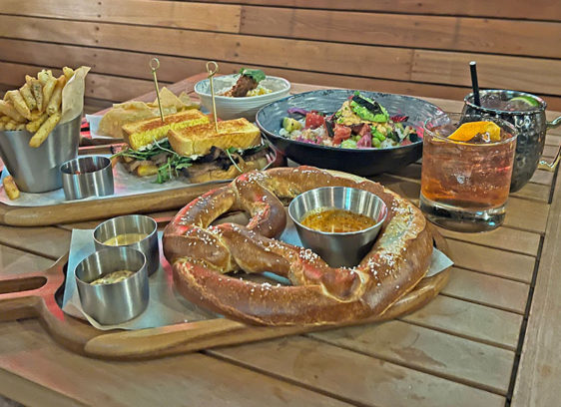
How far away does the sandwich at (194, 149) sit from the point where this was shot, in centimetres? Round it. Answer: Along the camera's viewing axis, the sandwich at (194, 149) is 93 centimetres out.
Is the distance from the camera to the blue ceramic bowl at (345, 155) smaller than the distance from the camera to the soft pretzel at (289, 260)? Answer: nope
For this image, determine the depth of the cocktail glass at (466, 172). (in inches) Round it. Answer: The cocktail glass at (466, 172) lies at roughly 30 inches from the camera.
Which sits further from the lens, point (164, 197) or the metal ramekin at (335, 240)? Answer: Depth comparison of the metal ramekin at (335, 240) and point (164, 197): the farther is point (164, 197).
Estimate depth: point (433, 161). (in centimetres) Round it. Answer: The camera is separated from point (433, 161) by 80 centimetres.
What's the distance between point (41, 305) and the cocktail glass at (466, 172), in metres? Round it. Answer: The distance separating point (41, 305) and the cocktail glass at (466, 172) is roughly 0.40 metres.
